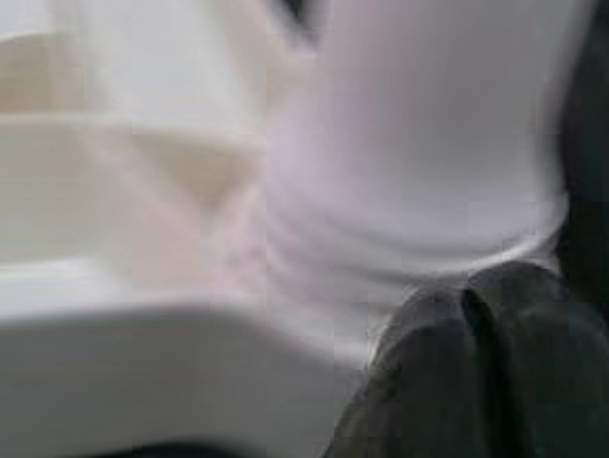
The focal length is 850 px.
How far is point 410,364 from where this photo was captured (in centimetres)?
6.8

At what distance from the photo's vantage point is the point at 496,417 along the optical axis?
0.062 meters

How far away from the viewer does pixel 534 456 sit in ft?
0.192

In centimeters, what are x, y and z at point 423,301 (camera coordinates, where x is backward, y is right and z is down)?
(-8.3, 1.2, 0.7)

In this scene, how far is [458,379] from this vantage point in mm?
65

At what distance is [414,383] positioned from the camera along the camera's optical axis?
0.216 feet

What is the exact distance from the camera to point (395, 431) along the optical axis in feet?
0.205

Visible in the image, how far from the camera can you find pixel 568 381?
0.209ft

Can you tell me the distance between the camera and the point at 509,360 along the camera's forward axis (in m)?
0.066

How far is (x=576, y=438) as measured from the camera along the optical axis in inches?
2.35
